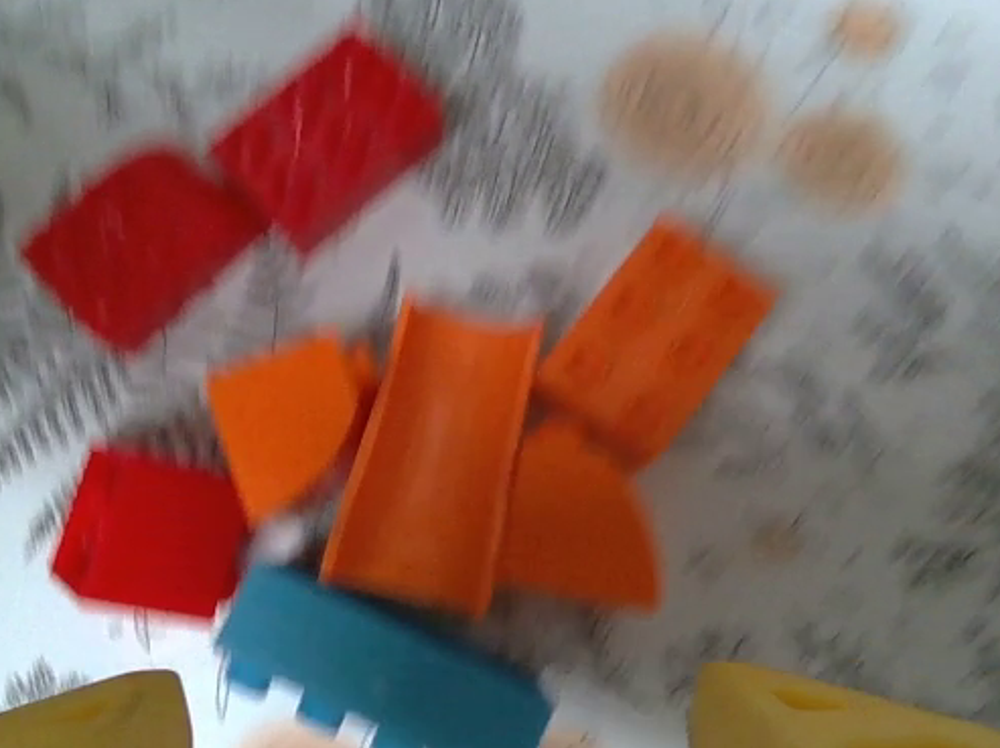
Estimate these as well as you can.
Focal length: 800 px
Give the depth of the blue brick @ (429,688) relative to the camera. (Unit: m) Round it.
0.15 meters

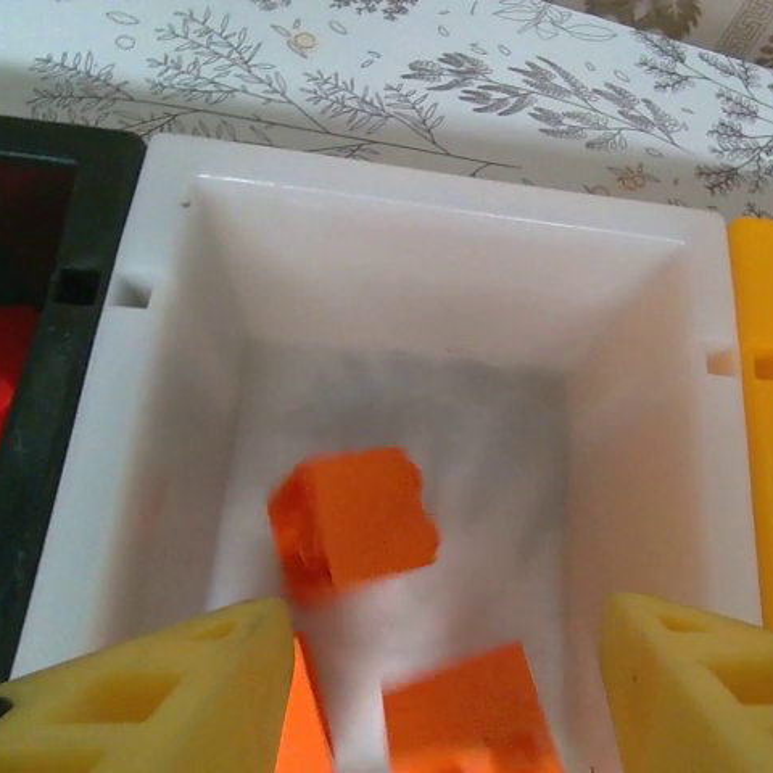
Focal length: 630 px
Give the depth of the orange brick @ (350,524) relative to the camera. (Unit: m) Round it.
0.14 meters

